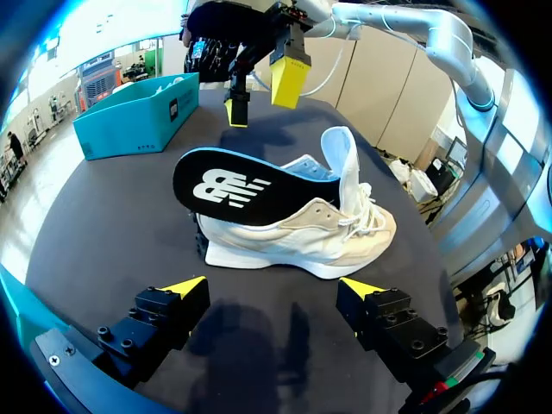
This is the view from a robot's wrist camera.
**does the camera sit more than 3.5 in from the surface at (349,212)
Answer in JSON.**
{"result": true}

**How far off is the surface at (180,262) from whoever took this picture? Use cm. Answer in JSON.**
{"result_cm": 21.1}

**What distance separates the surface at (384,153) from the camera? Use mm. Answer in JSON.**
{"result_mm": 2321}

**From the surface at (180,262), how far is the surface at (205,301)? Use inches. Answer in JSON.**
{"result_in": 5.6}

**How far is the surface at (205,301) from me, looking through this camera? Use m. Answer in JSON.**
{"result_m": 0.096}

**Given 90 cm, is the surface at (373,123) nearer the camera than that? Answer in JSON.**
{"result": false}

